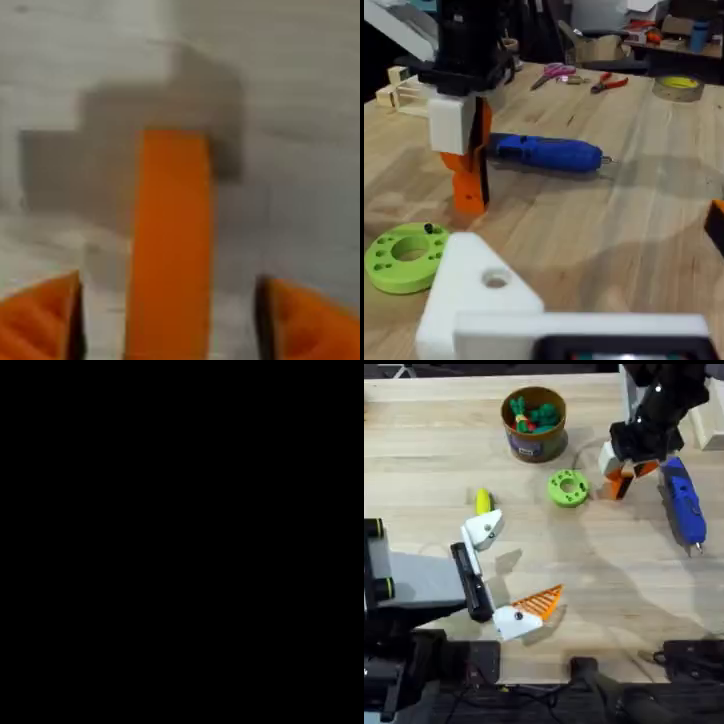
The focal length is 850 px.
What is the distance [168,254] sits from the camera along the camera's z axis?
0.651ft

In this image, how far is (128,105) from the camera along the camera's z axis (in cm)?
24.8

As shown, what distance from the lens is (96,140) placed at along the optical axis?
0.826 feet

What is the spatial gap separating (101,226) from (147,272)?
67 millimetres

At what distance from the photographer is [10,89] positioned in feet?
0.80

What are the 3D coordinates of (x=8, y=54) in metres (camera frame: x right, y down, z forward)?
(-0.048, -0.035, 0.241)

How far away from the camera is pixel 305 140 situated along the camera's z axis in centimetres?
25.3

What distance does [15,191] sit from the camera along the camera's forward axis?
0.847ft

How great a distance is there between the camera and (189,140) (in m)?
0.24

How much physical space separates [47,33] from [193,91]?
44mm

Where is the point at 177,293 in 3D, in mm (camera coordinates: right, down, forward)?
(-1, 27, 200)

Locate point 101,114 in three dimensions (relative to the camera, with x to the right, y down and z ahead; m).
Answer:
(-0.023, -0.019, 0.248)

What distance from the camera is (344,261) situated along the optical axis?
269 millimetres

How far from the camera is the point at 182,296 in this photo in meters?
0.20
